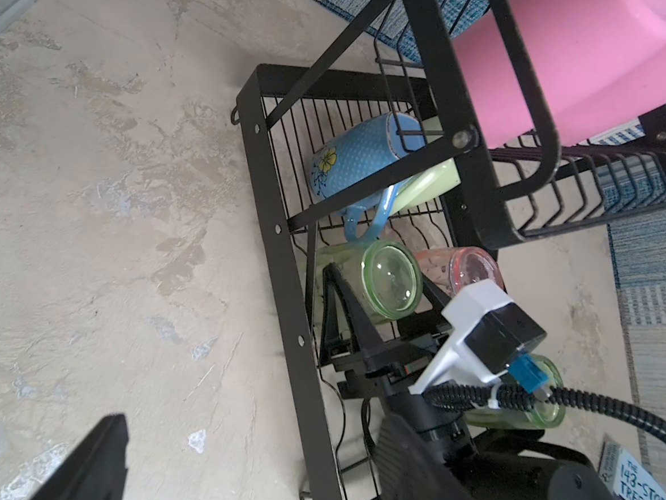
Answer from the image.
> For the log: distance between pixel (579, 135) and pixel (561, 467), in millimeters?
226 millimeters
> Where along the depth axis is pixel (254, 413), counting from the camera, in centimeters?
36.2 centimeters
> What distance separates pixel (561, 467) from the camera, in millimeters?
269 millimeters
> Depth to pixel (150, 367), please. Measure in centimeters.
31.3 centimeters
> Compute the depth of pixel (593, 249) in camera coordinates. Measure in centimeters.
79.1 centimeters
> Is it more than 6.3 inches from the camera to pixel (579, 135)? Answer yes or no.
yes
